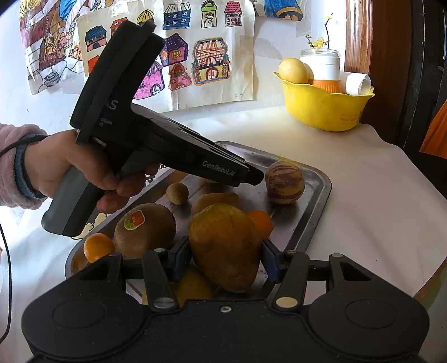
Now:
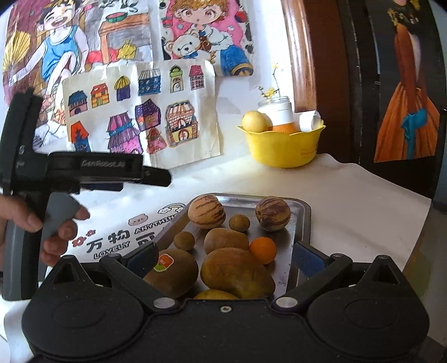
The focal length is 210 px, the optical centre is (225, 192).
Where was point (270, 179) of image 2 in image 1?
[300, 138]
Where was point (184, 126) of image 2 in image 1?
[214, 64]
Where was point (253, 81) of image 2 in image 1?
[301, 28]
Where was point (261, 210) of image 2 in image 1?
[270, 176]
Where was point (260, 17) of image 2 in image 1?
out of view
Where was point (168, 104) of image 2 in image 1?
[197, 40]
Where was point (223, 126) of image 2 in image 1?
[260, 69]
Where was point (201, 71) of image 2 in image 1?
[240, 9]
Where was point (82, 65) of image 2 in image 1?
[102, 1]
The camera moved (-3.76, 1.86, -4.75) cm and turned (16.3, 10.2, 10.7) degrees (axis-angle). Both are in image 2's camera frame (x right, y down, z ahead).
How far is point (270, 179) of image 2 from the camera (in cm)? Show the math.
Same point in image 1: (300, 138)
Lens distortion: too large to triangulate
Depth by eye ~ 43.9 cm
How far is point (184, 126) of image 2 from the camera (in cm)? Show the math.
Same point in image 1: (214, 64)
Lens distortion: too large to triangulate
Depth by eye ~ 47.5 cm
